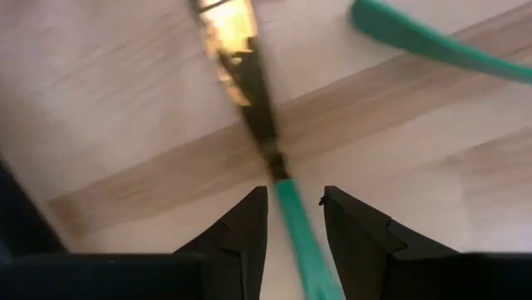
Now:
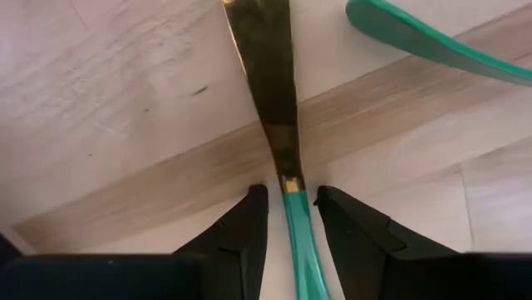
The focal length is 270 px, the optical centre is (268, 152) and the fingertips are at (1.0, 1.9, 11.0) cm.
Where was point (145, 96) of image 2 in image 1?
[178, 83]
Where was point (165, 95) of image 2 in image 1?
[194, 84]
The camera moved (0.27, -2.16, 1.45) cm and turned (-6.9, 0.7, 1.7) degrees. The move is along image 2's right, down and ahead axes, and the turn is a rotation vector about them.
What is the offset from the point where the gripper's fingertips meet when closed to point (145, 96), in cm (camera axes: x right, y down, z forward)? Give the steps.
Same point in image 1: (178, 83)
Lens distortion: small
Corrected for the turn = (178, 83) rotated by (6.9, -0.7, -1.7) degrees = (168, 50)
Shift in y = 50 − 96 = -46 px
Pixels from centre = 50 − 152 = -102 px
Depth = (focal length × move down − pixels from centre × move ahead) / shift = (270 × (-2.16) − (-102) × 1.45) / (-46) = (-583.2 − (-147.9)) / (-46) = -435.3 / (-46) = 9.5 cm
Right of the camera = (x − centre x) × depth / focal length = (145 − 268) × 9.5 / 270 = -4.3 cm
Down from the camera = (y − centre y) × depth / focal length = (96 − 152) × 9.5 / 270 = -2.0 cm
Offset = (right, down, depth) − fingertips = (-4.3, -2.0, 9.5) − (1.0, 1.9, 11.0) = (-5.3, -3.9, -1.5) cm
Would the fingertips close on that exact spot? no
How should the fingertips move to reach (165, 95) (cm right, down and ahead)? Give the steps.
Same point in image 1: (194, 84)
Lens distortion: small
Corrected for the turn = (194, 84) rotated by (6.9, -0.7, -1.7) degrees = (185, 50)
Shift in y = 50 − 95 = -45 px
Pixels from centre = 50 − 152 = -102 px
Depth = (focal length × move down − pixels from centre × move ahead) / shift = (270 × (-2.16) − (-102) × 1.45) / (-45) = (-583.2 − (-147.9)) / (-45) = -435.3 / (-45) = 9.7 cm
Right of the camera = (x − centre x) × depth / focal length = (165 − 268) × 9.7 / 270 = -3.7 cm
Down from the camera = (y − centre y) × depth / focal length = (95 − 152) × 9.7 / 270 = -2.0 cm
Offset = (right, down, depth) − fingertips = (-3.7, -2.0, 9.7) − (1.0, 1.9, 11.0) = (-4.7, -3.9, -1.3) cm
Would the fingertips close on that exact spot? no
